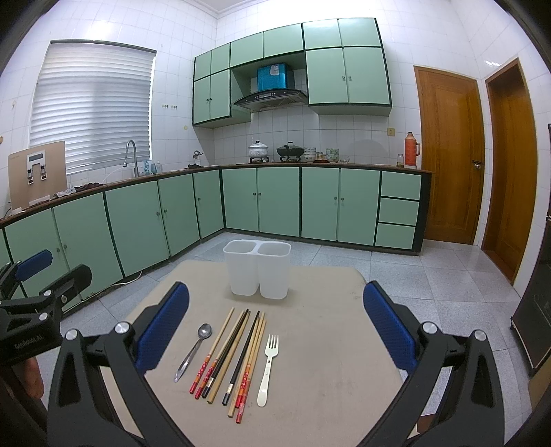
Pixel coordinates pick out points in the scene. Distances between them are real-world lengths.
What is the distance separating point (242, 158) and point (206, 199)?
900 millimetres

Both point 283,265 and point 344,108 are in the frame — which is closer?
point 283,265

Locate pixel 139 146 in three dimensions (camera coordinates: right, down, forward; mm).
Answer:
(-1439, -832, 1765)

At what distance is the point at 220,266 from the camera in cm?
64.1

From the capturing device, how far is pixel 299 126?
7.461ft

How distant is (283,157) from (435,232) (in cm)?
194.3

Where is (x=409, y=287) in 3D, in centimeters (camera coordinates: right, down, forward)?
(93.8, 43.8, 124.0)

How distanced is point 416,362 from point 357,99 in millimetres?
2015

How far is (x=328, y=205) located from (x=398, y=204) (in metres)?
0.65

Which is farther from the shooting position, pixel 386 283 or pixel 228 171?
pixel 228 171

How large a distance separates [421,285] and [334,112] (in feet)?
6.08

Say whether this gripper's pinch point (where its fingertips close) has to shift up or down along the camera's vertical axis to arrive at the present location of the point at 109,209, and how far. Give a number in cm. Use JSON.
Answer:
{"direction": "up", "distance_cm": 15.1}

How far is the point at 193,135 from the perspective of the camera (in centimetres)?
243.5

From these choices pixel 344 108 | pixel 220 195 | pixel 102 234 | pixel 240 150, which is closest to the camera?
pixel 102 234

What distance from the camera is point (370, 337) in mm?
343

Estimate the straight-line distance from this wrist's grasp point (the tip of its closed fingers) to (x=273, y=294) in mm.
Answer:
376

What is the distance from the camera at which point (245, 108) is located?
229.5 cm

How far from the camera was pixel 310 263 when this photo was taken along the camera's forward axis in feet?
5.56

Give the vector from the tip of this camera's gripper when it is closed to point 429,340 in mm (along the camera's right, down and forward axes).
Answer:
(58, 8, -72)

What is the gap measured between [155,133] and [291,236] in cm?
189.3

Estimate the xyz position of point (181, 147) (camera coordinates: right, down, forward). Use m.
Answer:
(-1.174, -0.958, 2.289)

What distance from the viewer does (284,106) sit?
7.396 feet

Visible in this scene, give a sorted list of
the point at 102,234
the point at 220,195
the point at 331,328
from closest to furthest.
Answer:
1. the point at 331,328
2. the point at 102,234
3. the point at 220,195

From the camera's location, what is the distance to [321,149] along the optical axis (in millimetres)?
2248

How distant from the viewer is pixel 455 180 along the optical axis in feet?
5.46

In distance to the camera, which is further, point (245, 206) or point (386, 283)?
point (245, 206)

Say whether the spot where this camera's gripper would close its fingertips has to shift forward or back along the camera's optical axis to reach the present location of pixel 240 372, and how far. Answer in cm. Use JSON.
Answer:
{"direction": "forward", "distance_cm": 15.6}
